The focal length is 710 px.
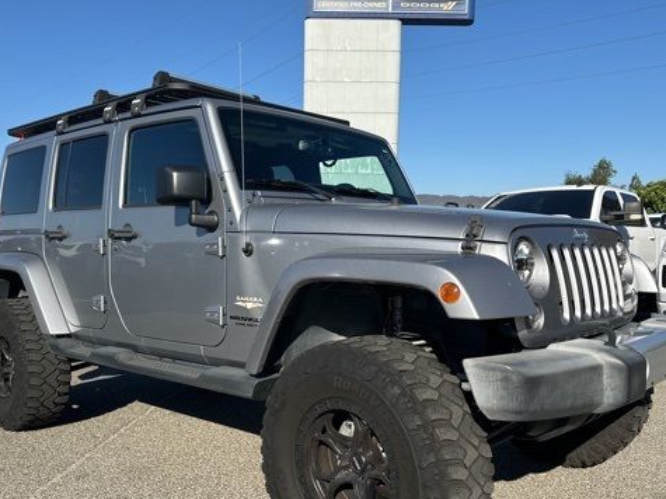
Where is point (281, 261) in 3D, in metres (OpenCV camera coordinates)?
(-0.24, 0.06, 3.25)

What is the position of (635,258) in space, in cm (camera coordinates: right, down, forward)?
(164, 5, 383)

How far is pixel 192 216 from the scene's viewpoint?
353 centimetres

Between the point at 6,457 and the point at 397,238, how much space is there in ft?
9.45

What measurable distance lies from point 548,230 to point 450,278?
2.47ft

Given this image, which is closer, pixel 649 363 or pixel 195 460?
pixel 649 363

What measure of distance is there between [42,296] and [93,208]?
0.71 meters

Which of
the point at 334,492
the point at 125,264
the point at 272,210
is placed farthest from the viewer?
the point at 125,264

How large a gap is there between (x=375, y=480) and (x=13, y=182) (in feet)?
13.1

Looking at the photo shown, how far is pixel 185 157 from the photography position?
3.80m

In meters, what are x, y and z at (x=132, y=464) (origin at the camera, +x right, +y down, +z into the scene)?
(-1.18, 1.27, 4.11)

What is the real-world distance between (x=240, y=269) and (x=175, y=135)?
955 millimetres

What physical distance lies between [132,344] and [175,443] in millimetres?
854

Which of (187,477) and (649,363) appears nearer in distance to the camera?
(649,363)

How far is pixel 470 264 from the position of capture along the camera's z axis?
2.57m

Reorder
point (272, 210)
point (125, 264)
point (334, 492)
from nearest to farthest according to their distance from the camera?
point (334, 492) < point (272, 210) < point (125, 264)

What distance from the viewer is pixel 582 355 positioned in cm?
266

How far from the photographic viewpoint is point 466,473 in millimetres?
2407

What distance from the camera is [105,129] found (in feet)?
14.3

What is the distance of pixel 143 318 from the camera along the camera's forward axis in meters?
3.99

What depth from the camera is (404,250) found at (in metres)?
2.87

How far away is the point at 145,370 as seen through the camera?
384 centimetres

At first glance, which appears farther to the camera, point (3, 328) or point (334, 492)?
point (3, 328)
